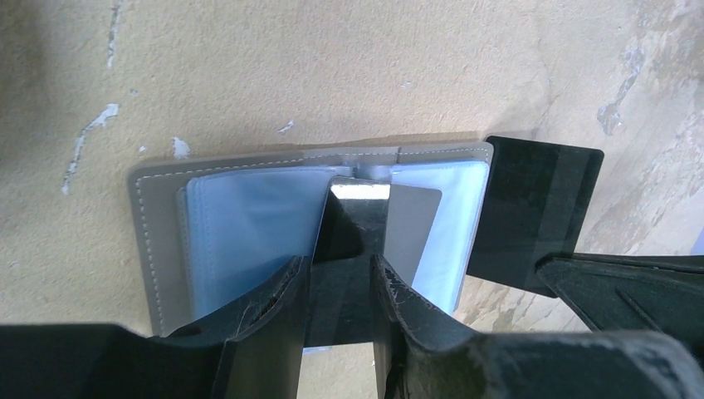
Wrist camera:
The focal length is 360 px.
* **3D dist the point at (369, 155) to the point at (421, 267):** 6.4 centimeters
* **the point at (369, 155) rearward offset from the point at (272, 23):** 3.3 centimeters
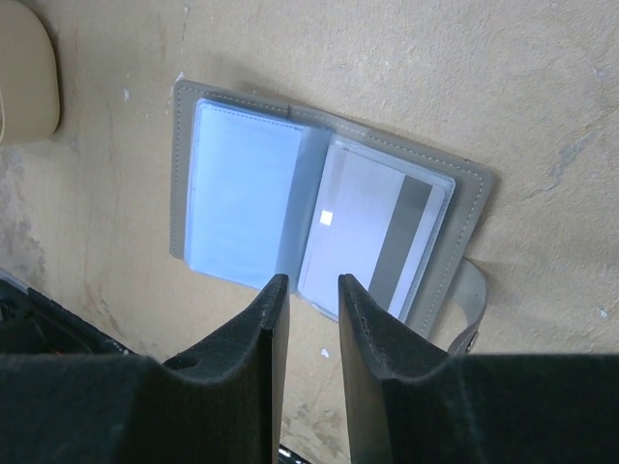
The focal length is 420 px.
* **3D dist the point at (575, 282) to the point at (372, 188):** 9.1 centimeters
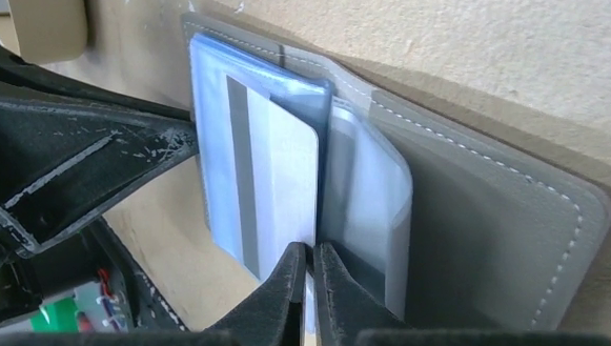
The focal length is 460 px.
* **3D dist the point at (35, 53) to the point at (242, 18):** 18.2 centimeters
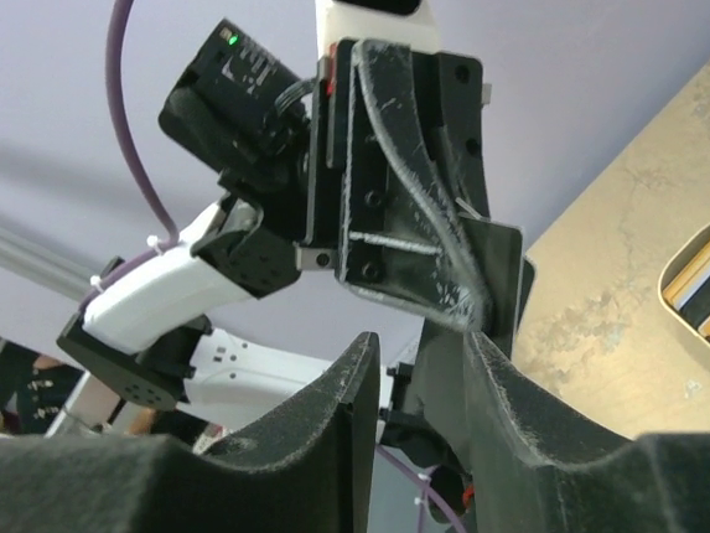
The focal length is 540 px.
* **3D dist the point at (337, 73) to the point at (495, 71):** 50.7 centimeters
